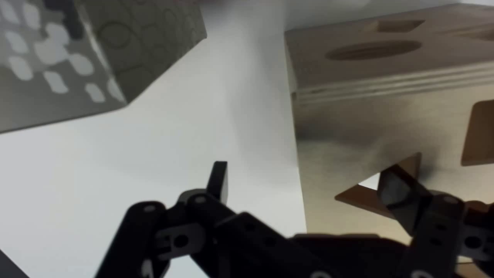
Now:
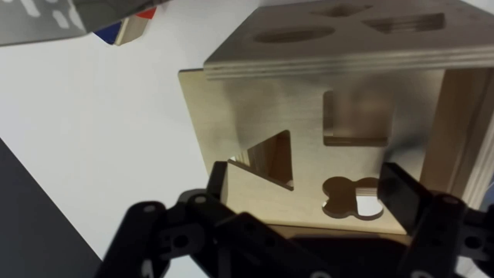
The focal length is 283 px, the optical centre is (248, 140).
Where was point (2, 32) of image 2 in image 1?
[17, 115]
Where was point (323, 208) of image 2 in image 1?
hidden
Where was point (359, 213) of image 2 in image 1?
hidden
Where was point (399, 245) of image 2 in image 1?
on the gripper
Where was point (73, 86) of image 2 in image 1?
[61, 152]
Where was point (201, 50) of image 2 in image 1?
[203, 97]
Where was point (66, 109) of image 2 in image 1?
[54, 177]
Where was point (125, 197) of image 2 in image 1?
hidden
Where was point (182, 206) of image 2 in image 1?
on the gripper
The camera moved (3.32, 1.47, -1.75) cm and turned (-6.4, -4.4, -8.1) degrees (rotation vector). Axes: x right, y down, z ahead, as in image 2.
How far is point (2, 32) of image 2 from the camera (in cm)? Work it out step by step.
In image 1: (17, 115)
Lens distortion: small
Corrected for the turn = (17, 115) rotated by (6.4, 4.4, 8.1) degrees = (54, 55)
Disparity in x = 54 − 2 = 52 px
Pixels from centre = 54 − 248 = -194 px
Depth = (focal length × move right − pixels from centre × move ahead) ÷ disparity = (283 × 3.32 − (-194) × (-1.75)) ÷ 52 = (939.56 − 339.5) ÷ 52 = 600.06 ÷ 52 = 11.5 cm
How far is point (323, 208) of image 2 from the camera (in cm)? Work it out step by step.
In image 1: hidden, so can't triangulate
Estimated depth ≈ 19.6 cm
